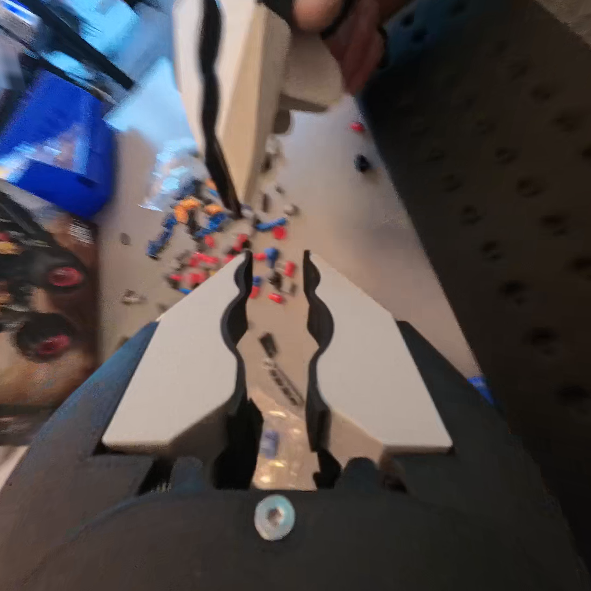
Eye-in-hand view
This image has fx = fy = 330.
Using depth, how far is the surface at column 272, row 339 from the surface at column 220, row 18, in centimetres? It's about 17.0 centimetres.
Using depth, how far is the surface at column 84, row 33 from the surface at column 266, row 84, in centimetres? It's about 485.3 centimetres.
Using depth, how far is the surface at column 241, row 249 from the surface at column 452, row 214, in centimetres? It's about 15.5 centimetres.
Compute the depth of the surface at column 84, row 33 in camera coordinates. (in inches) That's 132.9 inches.
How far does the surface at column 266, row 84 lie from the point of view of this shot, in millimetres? It's roughly 115 millimetres from the lens.
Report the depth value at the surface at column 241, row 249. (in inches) Its depth is about 10.3 inches.
